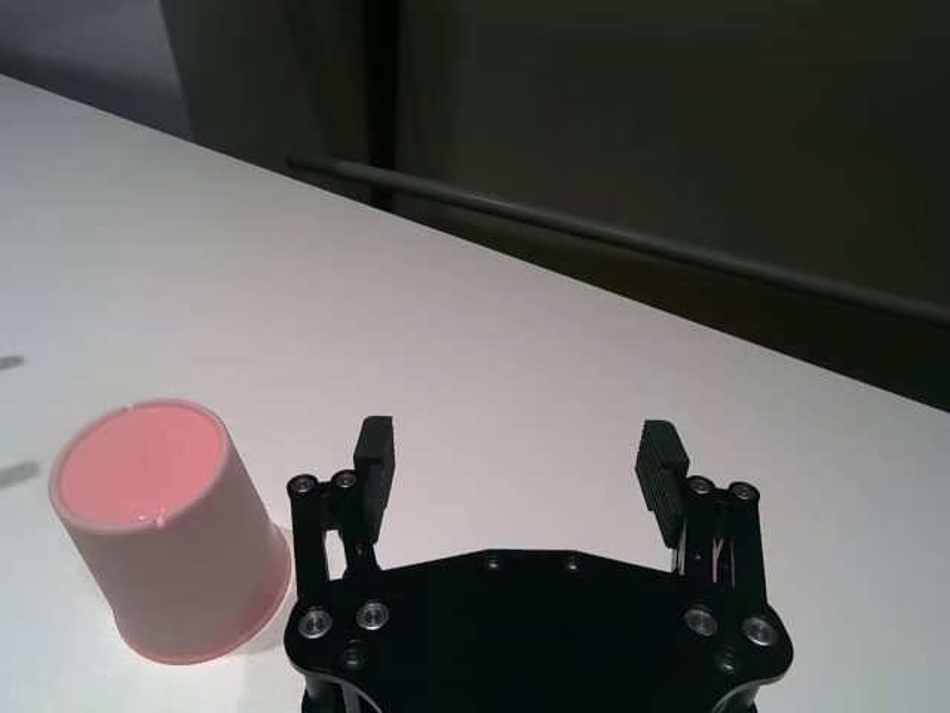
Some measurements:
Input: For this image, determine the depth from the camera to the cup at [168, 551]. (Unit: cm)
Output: Roughly 17.6 cm from the viewpoint.
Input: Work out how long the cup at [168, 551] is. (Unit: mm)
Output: Approximately 100 mm.
